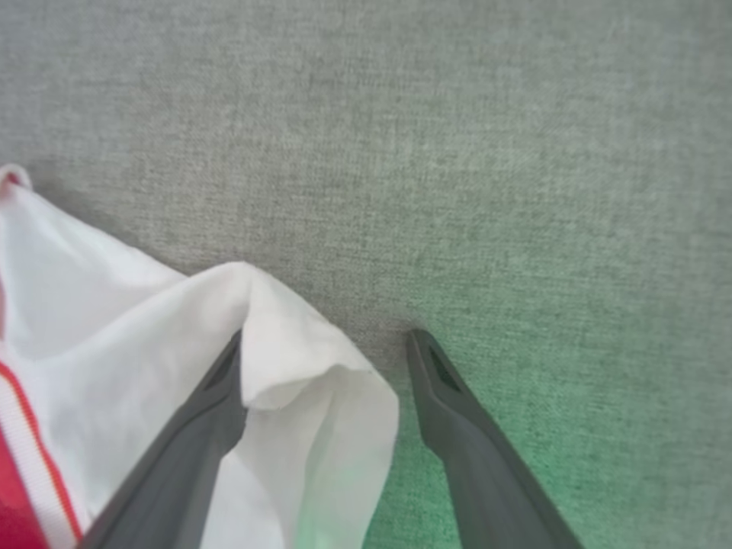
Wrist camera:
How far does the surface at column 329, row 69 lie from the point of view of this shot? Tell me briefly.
The z-distance from the camera to the surface at column 329, row 69 is 97 mm.

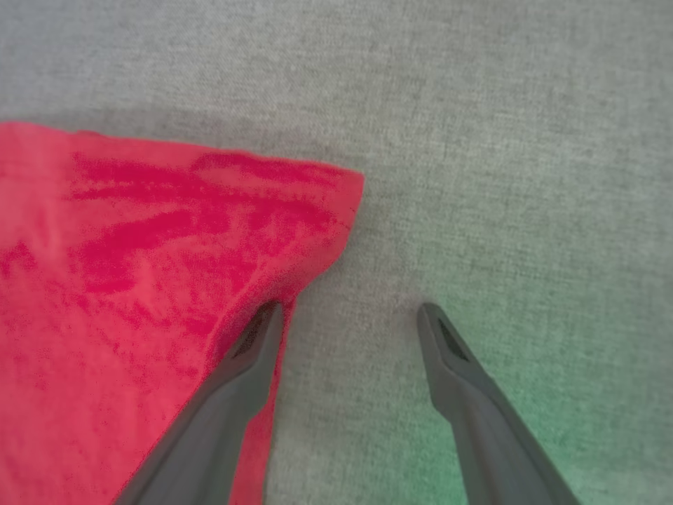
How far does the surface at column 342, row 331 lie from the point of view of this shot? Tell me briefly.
The z-distance from the camera to the surface at column 342, row 331 is 101 mm.

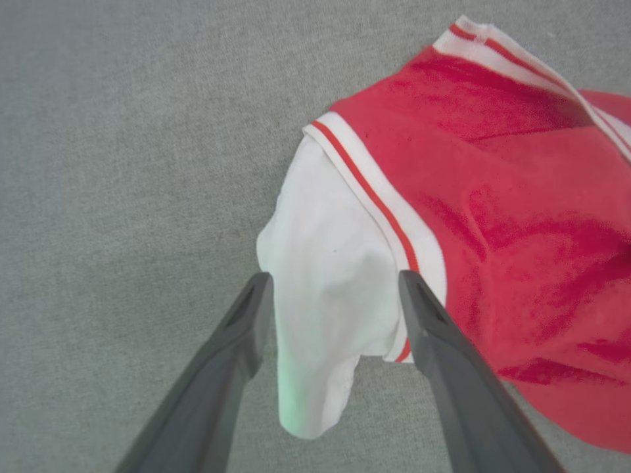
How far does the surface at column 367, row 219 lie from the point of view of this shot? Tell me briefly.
The z-distance from the camera to the surface at column 367, row 219 is 136 mm.

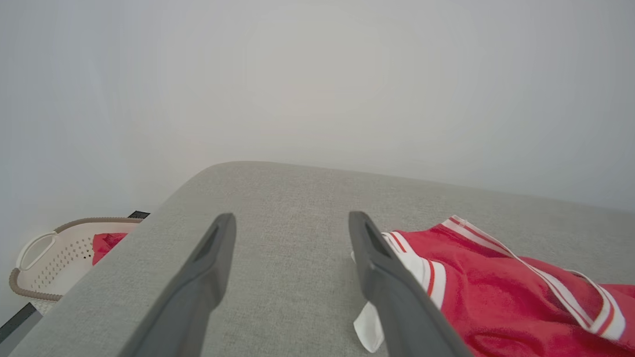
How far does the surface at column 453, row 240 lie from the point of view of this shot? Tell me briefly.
The z-distance from the camera to the surface at column 453, row 240 is 329 mm.

